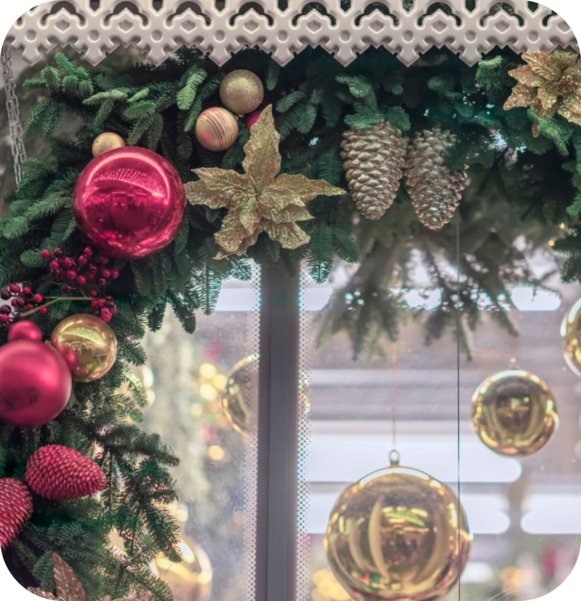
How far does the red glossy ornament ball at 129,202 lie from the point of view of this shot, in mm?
1319 millimetres

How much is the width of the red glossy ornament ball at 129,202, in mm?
148 millimetres

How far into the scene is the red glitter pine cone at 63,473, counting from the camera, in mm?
1330 millimetres

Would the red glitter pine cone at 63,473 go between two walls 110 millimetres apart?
yes

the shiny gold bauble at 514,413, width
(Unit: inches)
5.3 inches

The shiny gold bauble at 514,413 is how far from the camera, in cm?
156.4 centimetres

